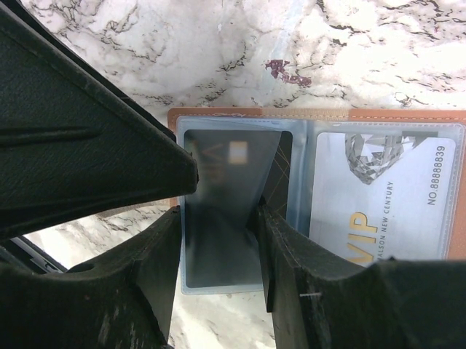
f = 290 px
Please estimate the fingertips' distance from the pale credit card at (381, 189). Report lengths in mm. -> 76 mm
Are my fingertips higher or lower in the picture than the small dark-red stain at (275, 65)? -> lower
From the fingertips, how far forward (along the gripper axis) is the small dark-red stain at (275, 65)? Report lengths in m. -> 0.057 m
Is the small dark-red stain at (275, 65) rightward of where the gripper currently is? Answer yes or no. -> yes
